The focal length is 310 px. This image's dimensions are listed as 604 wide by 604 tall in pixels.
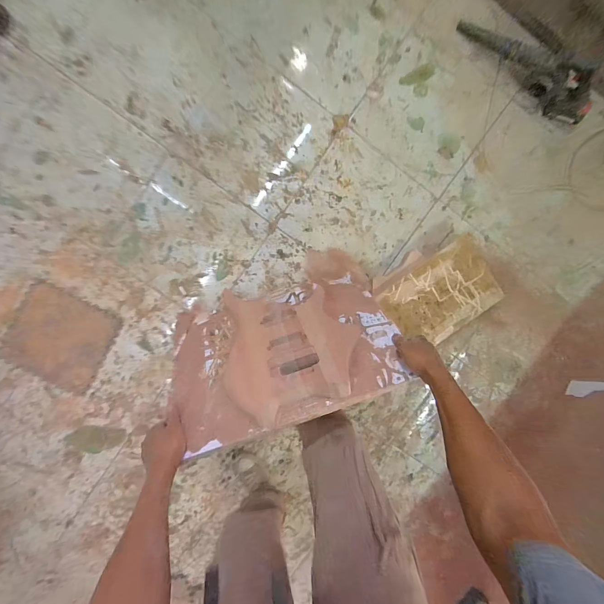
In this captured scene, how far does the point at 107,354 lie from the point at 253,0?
3.948 feet

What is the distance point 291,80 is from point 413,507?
60.77 inches

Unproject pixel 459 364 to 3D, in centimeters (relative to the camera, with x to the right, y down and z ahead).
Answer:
(57.1, 22.5, 112.7)

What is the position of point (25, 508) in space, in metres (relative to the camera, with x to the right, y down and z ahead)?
(-0.962, 0.717, 1.086)

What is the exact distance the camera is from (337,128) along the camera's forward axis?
1.002 m

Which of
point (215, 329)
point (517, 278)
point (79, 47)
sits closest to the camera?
point (215, 329)

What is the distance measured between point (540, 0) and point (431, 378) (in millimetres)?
1182

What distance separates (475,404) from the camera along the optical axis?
1162 millimetres

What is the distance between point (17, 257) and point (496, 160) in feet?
5.229

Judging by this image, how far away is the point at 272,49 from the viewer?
964 mm

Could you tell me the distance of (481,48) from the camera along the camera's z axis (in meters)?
0.977

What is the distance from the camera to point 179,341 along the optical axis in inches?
30.18

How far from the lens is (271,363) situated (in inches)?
24.22

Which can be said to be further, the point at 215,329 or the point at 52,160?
the point at 52,160

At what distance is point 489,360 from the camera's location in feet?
3.694

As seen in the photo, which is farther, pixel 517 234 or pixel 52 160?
pixel 517 234

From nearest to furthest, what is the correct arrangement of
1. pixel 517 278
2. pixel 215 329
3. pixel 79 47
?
pixel 215 329, pixel 79 47, pixel 517 278

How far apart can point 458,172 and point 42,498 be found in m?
1.815

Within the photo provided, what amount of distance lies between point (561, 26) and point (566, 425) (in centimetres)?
134.1

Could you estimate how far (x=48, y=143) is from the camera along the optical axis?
94.1cm

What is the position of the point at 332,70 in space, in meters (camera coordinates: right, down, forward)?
(0.097, -0.728, 0.977)

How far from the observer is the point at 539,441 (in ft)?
3.919
